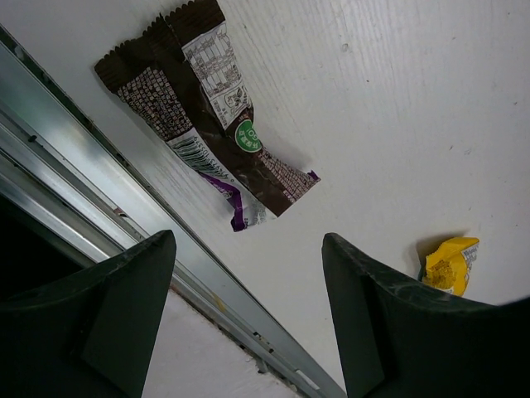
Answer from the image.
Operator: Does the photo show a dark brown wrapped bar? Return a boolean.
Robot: True
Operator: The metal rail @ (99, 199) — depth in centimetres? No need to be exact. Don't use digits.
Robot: Nineteen centimetres
